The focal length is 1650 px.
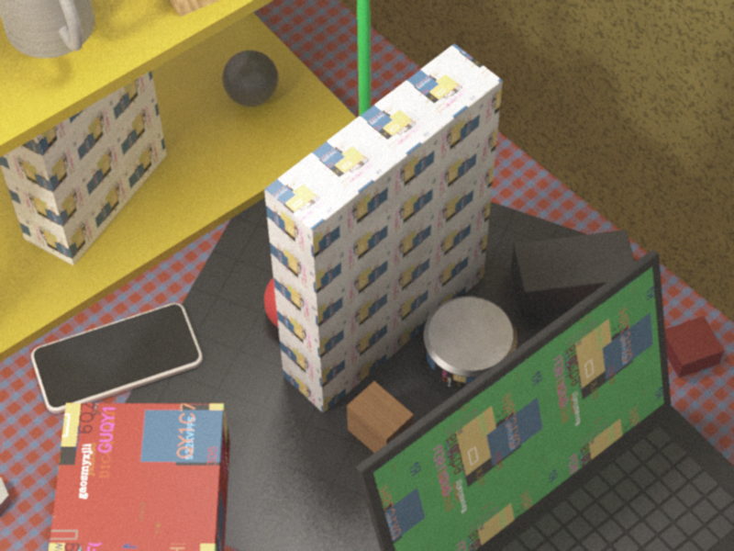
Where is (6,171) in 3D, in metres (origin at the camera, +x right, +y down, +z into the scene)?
(-0.324, -0.094, 1.484)

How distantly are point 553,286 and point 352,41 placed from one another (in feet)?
1.26

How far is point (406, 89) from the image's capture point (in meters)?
1.32

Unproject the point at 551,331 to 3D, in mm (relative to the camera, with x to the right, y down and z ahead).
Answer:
(147, 44, 1311)

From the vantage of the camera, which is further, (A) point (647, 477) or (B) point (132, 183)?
(B) point (132, 183)

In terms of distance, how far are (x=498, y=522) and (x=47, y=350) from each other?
447mm

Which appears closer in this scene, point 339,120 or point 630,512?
point 630,512

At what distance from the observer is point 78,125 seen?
1.45 metres

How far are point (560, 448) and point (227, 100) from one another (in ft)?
1.71

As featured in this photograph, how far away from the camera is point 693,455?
1454mm

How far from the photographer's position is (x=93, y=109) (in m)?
1.46

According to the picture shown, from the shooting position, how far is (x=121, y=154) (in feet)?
5.08

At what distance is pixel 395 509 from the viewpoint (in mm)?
1295

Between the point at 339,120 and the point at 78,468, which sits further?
the point at 339,120

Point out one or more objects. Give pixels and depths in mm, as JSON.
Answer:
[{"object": "phone", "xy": [116, 357], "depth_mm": 1516}, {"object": "ball", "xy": [250, 78], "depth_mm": 1622}]

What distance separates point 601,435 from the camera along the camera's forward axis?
143.3cm

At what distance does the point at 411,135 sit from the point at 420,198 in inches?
3.00

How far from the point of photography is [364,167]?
4.184 ft
